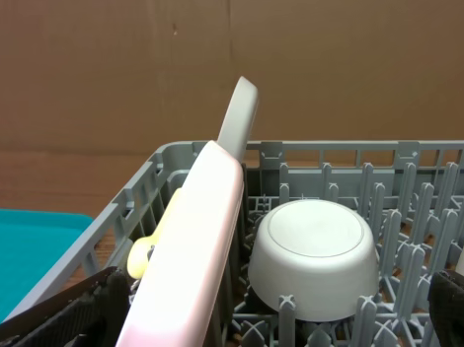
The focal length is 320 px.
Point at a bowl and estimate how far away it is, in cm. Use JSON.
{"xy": [315, 256], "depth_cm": 24.1}
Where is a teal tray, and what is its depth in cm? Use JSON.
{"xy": [19, 240], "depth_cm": 40.5}
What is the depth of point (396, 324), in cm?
27.5
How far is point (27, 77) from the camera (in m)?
0.629
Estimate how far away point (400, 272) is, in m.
0.341
